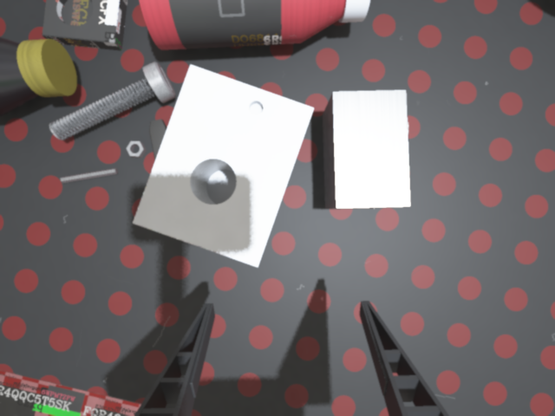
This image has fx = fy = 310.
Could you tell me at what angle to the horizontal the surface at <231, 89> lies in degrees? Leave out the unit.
0
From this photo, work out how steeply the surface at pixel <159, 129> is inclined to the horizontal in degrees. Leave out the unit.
3
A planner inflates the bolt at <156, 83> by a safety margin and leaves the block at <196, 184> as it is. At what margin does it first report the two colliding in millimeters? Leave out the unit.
26
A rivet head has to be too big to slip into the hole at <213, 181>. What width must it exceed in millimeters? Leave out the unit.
21
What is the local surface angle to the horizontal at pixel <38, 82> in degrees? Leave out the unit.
53
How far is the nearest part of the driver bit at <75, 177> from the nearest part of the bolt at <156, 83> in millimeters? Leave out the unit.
22
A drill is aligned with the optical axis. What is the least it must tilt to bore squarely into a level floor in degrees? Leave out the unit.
1
